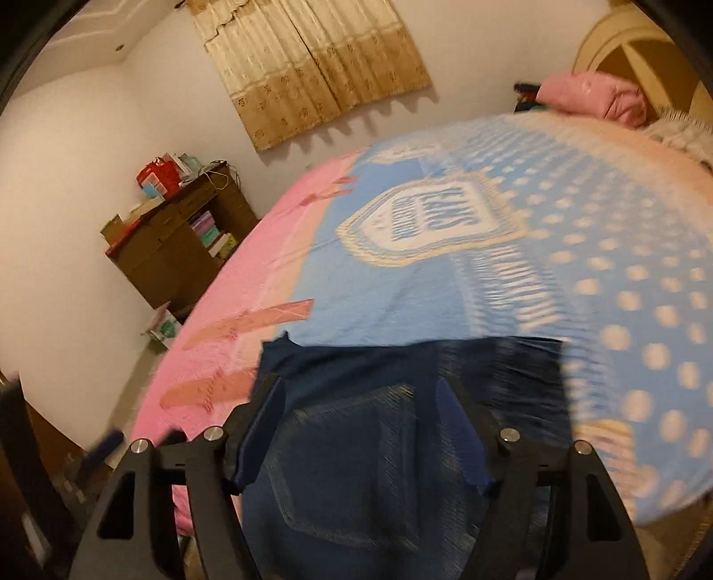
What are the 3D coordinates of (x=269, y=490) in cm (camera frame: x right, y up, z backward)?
(-8.3, -17.0, -20.1)

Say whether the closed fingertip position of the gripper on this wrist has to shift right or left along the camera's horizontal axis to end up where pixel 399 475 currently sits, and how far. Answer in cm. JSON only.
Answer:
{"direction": "right", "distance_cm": 2.7}

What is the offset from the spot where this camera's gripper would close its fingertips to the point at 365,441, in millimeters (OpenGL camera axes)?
(3, -64, -56)

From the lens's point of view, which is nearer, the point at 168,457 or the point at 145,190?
the point at 168,457

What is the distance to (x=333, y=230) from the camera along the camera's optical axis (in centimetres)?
55.8

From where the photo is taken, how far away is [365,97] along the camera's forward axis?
1.609m

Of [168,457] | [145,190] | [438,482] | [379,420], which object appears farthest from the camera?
[145,190]

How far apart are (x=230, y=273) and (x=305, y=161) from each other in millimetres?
1879

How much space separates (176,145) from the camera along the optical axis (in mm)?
1857

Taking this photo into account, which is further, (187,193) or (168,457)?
(187,193)

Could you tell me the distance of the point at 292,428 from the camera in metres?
0.218

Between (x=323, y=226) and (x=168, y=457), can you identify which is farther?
(x=323, y=226)

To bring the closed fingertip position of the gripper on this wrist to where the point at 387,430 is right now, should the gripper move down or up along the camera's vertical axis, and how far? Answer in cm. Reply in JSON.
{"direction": "down", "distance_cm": 5.2}

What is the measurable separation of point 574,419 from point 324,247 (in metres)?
0.478

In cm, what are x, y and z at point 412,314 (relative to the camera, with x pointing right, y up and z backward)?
(6.2, -0.9, -31.3)

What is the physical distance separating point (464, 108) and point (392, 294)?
214.1 centimetres

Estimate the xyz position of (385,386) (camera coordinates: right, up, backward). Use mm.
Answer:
(20, -61, -202)

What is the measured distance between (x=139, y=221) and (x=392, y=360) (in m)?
1.776

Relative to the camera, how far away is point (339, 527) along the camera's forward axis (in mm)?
162

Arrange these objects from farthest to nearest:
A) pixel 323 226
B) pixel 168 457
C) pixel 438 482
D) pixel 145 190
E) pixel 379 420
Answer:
pixel 145 190 → pixel 323 226 → pixel 379 420 → pixel 438 482 → pixel 168 457

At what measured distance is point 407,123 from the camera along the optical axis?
1794 millimetres

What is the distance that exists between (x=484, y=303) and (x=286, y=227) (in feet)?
1.691

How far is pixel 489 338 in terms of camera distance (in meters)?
0.190

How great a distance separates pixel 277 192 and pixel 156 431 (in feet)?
7.757

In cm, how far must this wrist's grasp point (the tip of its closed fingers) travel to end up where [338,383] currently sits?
10.1

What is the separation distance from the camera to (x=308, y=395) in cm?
23.0

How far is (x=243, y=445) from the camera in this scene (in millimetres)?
72
